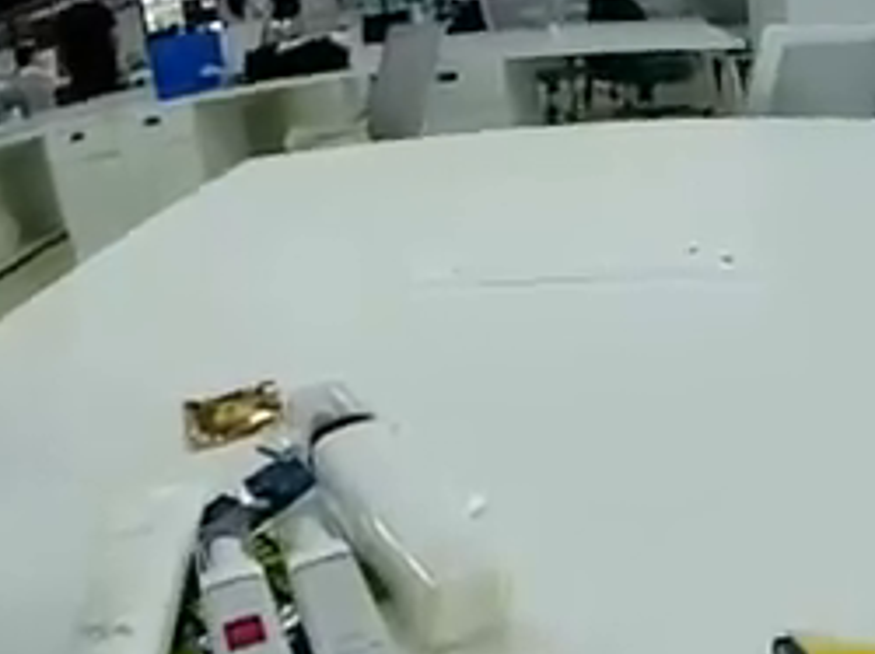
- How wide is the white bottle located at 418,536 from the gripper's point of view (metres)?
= 0.05
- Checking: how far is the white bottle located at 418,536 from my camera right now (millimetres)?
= 277
